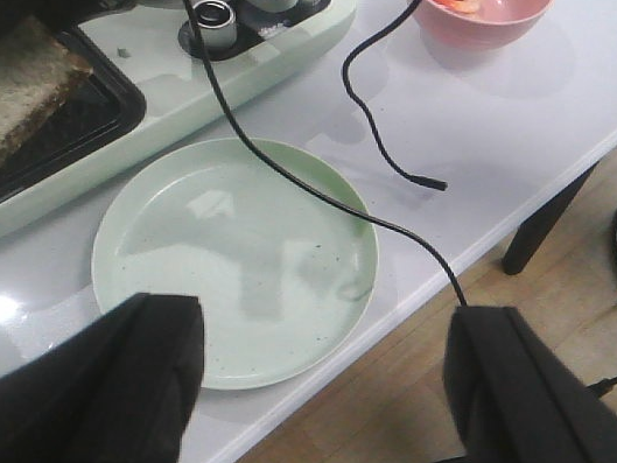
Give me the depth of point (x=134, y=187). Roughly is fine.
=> It's roughly 40 centimetres from the lens.
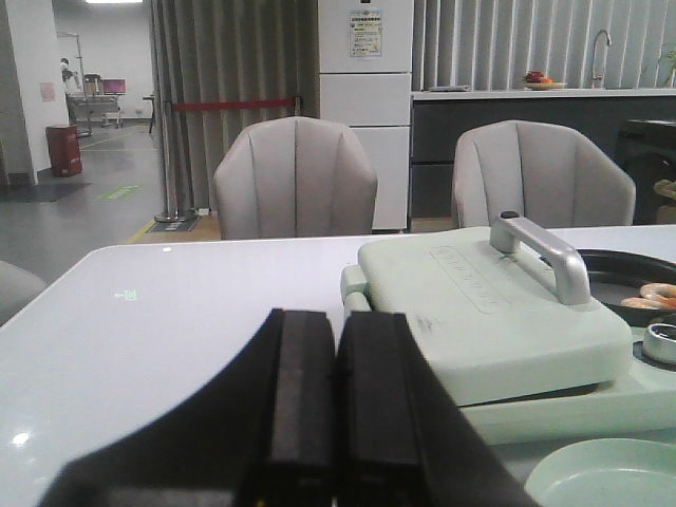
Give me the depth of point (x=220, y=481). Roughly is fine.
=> It's roughly 6 centimetres from the lens.
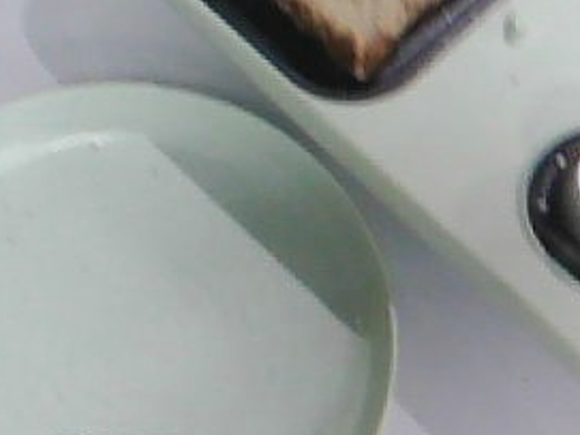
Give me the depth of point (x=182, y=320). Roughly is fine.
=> It's roughly 36 centimetres from the lens.
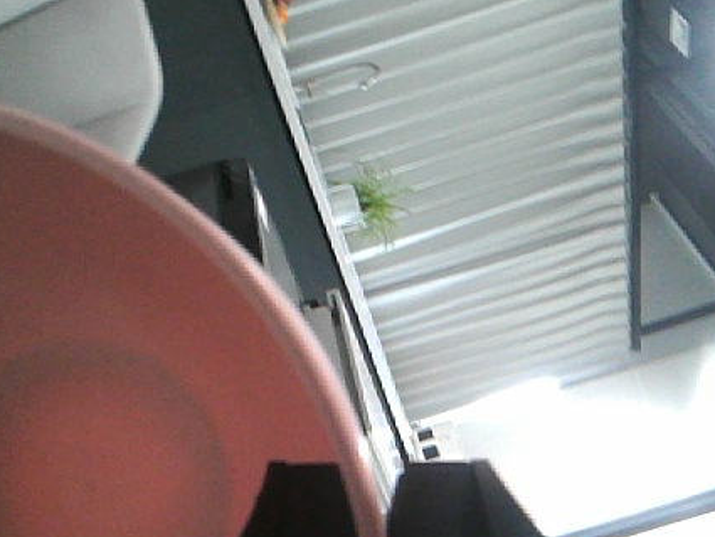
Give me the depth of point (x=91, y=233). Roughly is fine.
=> It's roughly 13 centimetres from the lens.
